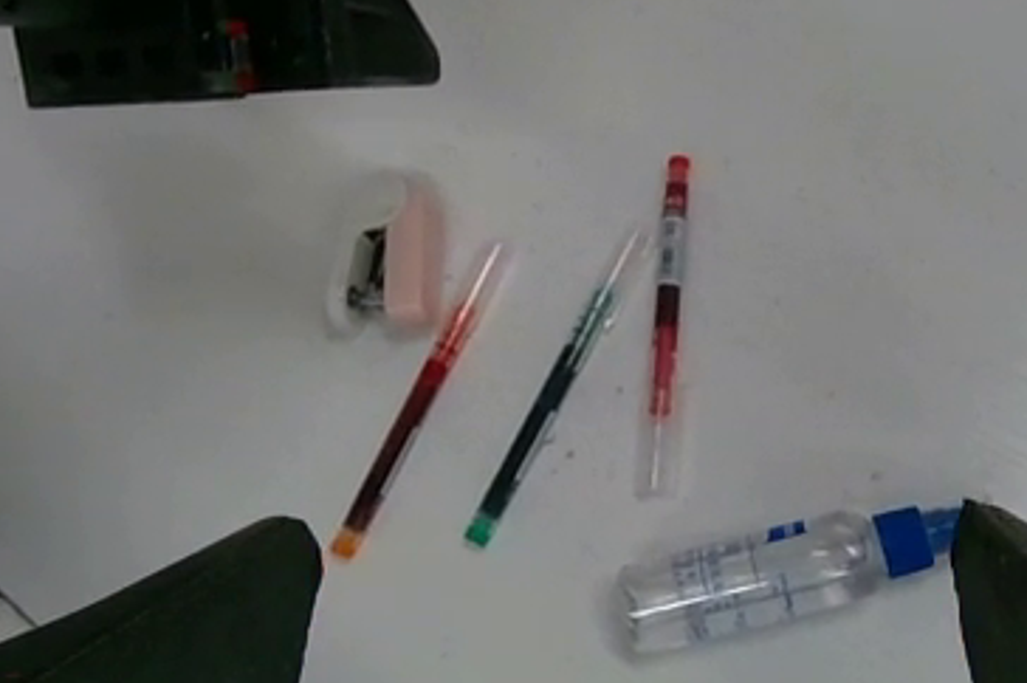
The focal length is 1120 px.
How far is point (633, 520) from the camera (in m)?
0.418
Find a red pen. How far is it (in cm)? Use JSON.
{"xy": [675, 215], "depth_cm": 44.9}
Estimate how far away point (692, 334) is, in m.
0.437
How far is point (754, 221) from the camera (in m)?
0.448
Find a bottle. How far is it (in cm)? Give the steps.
Pixel: (808, 568)
Opposite edges: (781, 526), (803, 616)
Span in pixels = √((803 - 781)² + (616 - 526)²) = 93 px
Physical span ≈ 3.2 cm
Depth = focal length · physical span / span in pixels = 1120 · 3.2 / 93 = 38.5 cm
